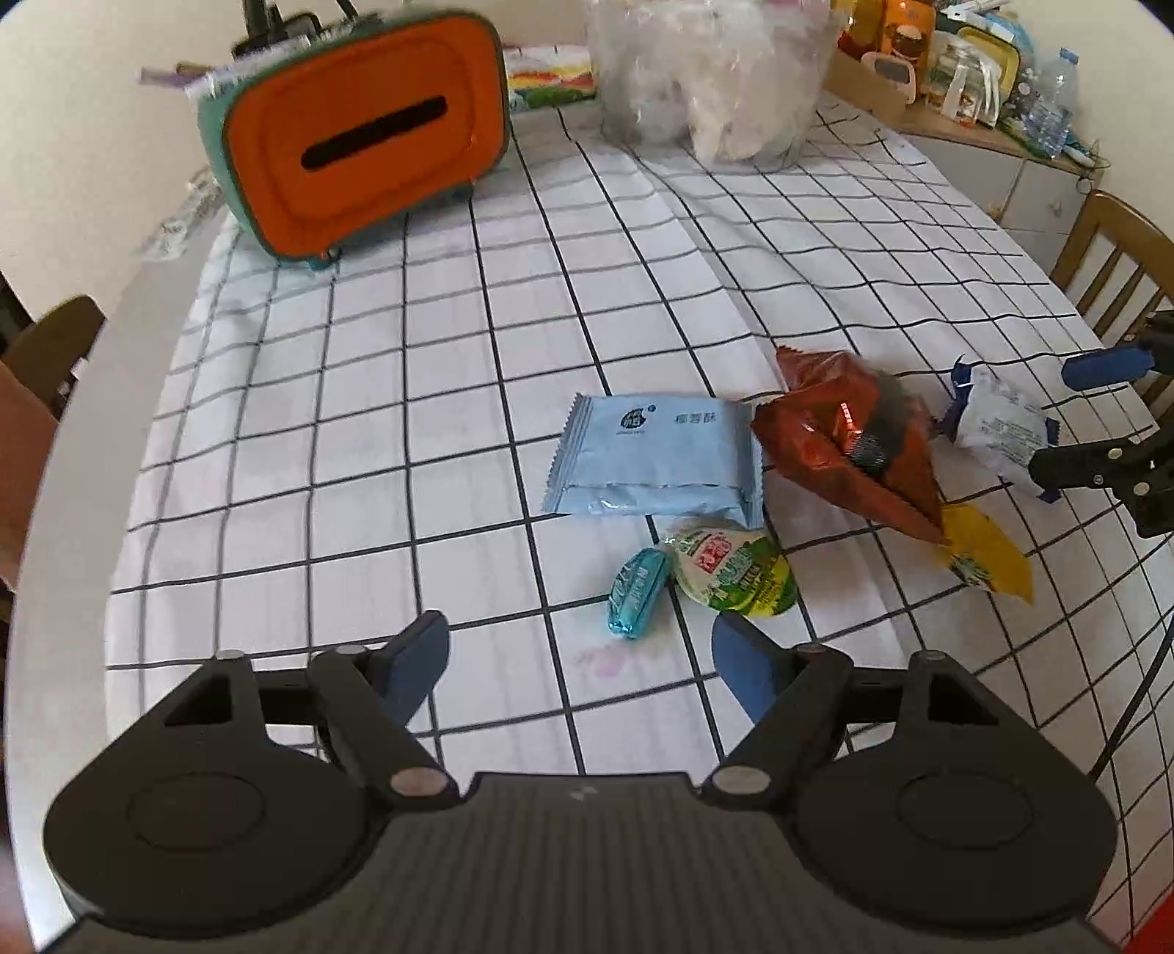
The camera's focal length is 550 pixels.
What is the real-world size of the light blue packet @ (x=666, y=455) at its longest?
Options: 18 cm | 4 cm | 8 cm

8 cm

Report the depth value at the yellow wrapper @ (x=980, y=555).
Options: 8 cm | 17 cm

17 cm

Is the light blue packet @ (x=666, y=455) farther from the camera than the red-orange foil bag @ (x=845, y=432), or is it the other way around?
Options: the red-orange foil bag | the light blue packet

the light blue packet

